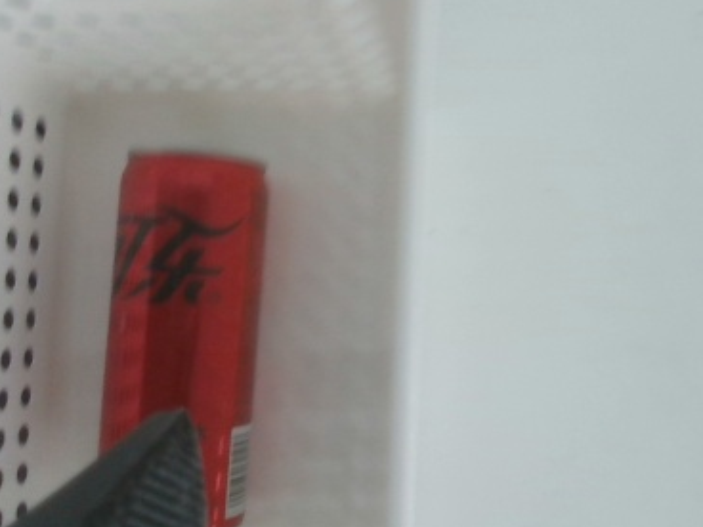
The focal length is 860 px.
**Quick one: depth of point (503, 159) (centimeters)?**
Depth: 36 centimeters.

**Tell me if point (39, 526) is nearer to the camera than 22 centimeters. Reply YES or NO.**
YES

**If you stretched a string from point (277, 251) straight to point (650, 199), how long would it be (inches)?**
I get 6 inches.

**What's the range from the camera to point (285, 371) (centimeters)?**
Its depth is about 35 centimeters.

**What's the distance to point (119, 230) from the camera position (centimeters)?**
I'd say 31 centimeters.

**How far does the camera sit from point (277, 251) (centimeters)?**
It's about 35 centimeters away.

